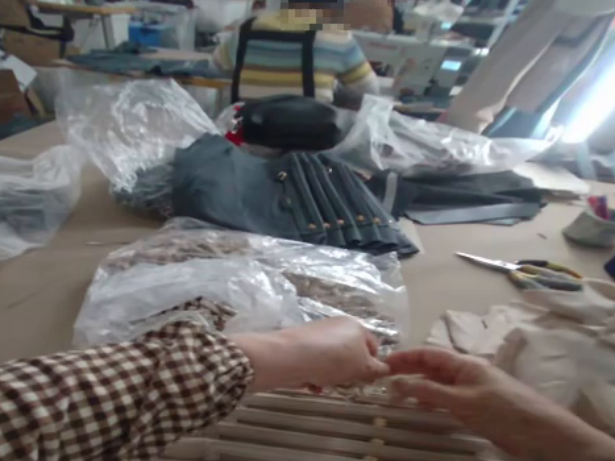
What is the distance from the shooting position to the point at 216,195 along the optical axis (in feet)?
2.122

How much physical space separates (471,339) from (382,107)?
66.1 cm

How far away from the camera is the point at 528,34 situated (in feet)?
3.263

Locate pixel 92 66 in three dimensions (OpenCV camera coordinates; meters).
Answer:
(-0.870, -0.847, 1.832)

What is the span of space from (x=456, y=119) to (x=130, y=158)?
0.754 metres

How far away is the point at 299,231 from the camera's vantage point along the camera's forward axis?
611mm

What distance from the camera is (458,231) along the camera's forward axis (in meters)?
0.789

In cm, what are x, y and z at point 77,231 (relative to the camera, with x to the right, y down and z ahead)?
(-33.3, -0.3, 58.1)

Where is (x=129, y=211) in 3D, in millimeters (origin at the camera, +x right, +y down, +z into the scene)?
(-280, -42, 652)

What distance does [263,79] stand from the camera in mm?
1479

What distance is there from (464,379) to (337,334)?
10.8cm

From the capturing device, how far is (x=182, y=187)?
25.09 inches

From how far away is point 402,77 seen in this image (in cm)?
180.1

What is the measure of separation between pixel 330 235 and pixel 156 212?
276mm

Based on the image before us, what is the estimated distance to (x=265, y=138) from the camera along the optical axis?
2.979ft

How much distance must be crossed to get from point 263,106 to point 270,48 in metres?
0.668

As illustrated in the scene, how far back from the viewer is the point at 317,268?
49.7 centimetres

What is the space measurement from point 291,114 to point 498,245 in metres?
0.489
